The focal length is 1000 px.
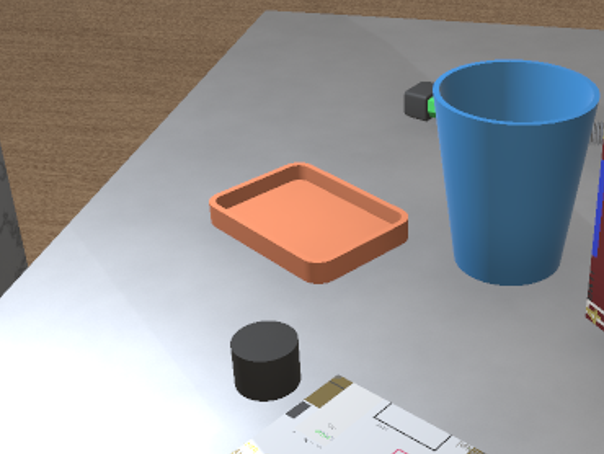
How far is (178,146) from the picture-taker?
2.136 ft

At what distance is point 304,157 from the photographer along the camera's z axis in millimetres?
628

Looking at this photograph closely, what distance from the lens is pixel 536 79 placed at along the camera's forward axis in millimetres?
500

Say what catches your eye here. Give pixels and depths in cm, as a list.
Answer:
- cap [265, 360]: 42.2 cm
- tray [309, 221]: 55.4 cm
- cup [511, 164]: 44.9 cm

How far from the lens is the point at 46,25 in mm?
2828

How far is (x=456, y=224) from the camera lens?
19.44 inches

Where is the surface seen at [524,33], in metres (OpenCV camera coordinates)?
(0.182, -0.159, 0.804)

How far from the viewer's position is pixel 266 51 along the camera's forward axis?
0.791m

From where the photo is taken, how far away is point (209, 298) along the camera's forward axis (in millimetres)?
502

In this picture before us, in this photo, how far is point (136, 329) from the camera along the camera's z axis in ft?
1.587
